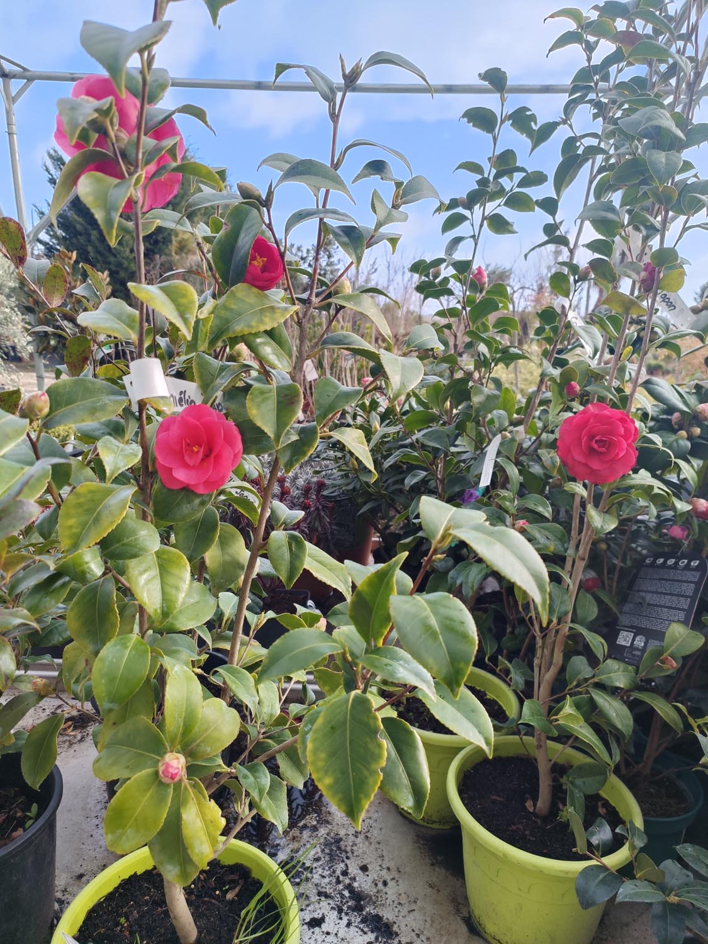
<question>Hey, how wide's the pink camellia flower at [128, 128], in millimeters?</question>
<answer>roughly 102 millimeters</answer>
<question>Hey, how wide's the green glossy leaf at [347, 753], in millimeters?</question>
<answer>roughly 49 millimeters</answer>
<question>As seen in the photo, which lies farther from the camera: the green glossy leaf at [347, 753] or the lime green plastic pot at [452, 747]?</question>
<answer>the lime green plastic pot</answer>
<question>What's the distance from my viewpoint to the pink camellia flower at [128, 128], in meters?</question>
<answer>roughly 0.500 meters</answer>
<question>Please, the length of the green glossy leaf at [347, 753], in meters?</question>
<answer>roughly 0.084 meters</answer>
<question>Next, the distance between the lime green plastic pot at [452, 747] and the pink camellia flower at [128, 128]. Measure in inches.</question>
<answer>roughly 30.2 inches</answer>
